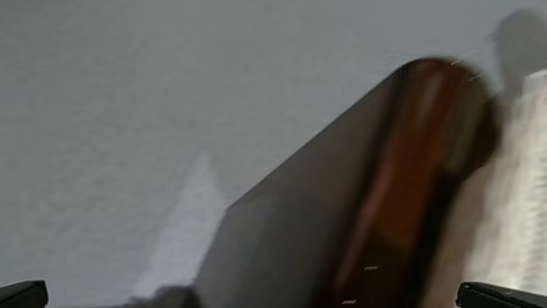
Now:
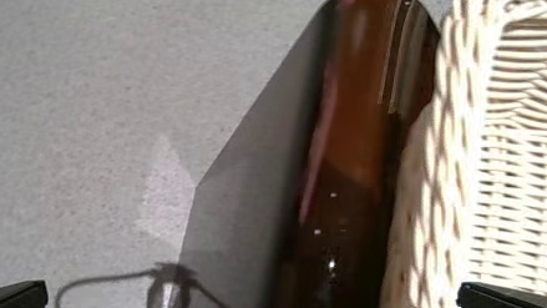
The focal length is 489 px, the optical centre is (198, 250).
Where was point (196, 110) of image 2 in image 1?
[240, 138]
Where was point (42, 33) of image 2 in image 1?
[113, 38]
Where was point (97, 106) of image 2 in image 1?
[149, 115]
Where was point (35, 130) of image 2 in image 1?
[87, 124]
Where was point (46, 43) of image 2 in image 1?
[114, 47]
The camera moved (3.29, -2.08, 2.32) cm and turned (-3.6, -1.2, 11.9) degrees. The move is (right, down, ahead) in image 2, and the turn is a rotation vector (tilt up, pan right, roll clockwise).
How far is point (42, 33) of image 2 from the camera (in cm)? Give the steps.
In image 1: (113, 38)
Lens distortion: small
Corrected for the turn = (113, 38) rotated by (3.6, 1.2, -11.9) degrees = (75, 24)
Disparity in x = 75 - 42 = 33 px
Pixels from centre = 75 - 198 = -123 px
Depth = (focal length · move right - pixels from centre · move ahead) / disparity = (489 · 3.29 - (-123) · 2.32) / 33 = (1608.81 - (-285.36)) / 33 = 1894.17 / 33 = 57.4 cm
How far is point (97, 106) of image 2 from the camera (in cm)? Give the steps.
In image 1: (149, 115)
Lens distortion: small
Corrected for the turn = (149, 115) rotated by (3.6, 1.2, -11.9) degrees = (128, 94)
Disparity in x = 128 - 97 = 31 px
Pixels from centre = 128 - 198 = -70 px
Depth = (focal length · move right - pixels from centre · move ahead) / disparity = (489 · 3.29 - (-70) · 2.32) / 31 = (1608.81 - (-162.4)) / 31 = 1771.21 / 31 = 57.1 cm
